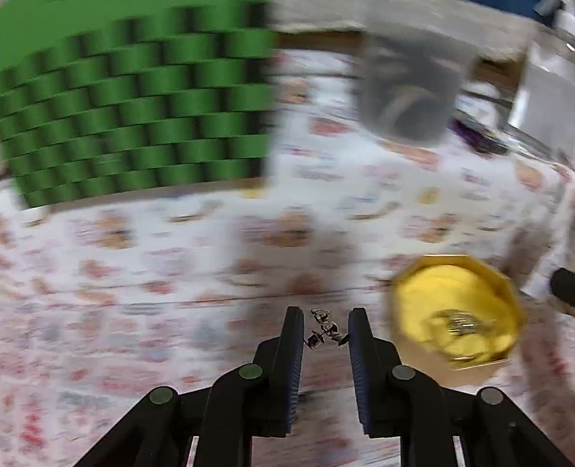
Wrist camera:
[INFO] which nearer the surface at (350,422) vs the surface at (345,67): the surface at (350,422)
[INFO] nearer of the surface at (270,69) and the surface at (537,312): the surface at (270,69)
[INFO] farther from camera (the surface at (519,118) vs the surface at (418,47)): the surface at (519,118)
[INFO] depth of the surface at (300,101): 10 inches
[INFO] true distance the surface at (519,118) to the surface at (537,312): 9 inches
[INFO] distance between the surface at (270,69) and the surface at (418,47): 4 inches
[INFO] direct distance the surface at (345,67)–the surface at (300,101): 2 inches
